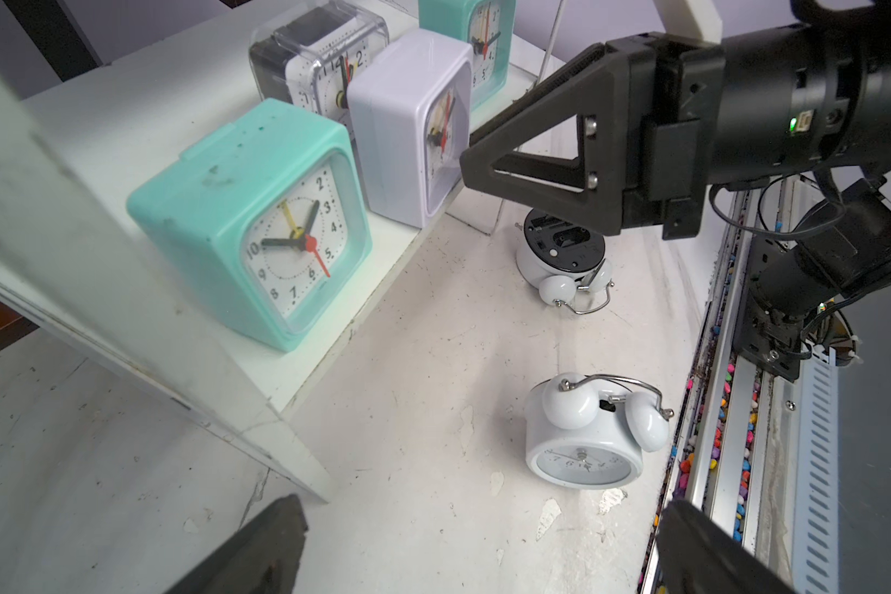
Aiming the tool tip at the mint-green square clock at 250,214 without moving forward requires 6.5 cm left and 6.5 cm up.
